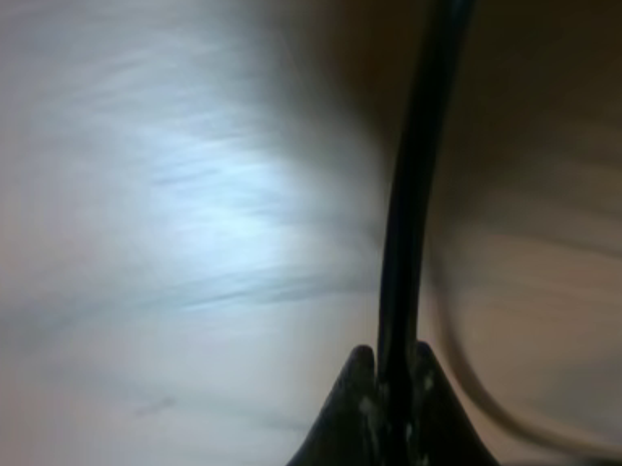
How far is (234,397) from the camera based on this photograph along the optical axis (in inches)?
5.50

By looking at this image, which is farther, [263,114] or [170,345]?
[170,345]

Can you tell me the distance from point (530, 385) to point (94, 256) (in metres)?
0.109

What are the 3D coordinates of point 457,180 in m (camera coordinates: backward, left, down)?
(-0.101, -0.029, -0.010)

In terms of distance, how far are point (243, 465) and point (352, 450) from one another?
0.334ft

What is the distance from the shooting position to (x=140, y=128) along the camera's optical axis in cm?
9.9

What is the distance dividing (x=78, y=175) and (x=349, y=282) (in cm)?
5.8

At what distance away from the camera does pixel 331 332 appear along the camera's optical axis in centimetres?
12.5

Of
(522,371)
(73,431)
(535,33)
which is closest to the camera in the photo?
(535,33)

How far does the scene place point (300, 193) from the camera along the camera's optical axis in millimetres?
105

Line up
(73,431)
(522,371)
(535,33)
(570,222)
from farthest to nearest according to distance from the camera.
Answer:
(73,431), (522,371), (570,222), (535,33)

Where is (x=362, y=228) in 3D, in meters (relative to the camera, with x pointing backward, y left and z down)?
(-0.108, -0.011, -0.001)

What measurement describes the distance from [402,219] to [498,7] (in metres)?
0.044

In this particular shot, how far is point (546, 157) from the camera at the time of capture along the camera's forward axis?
97mm

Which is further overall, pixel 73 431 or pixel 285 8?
pixel 73 431

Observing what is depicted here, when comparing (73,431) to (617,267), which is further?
(73,431)

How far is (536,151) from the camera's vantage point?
0.096 metres

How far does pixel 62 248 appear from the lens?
0.379 feet

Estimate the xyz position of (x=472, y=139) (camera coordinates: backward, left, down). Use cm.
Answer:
(-9.6, -3.0, -1.8)

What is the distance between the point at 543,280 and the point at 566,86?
0.045 meters

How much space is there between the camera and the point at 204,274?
117 millimetres

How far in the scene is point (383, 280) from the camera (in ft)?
0.379

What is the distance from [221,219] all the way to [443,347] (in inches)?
2.40
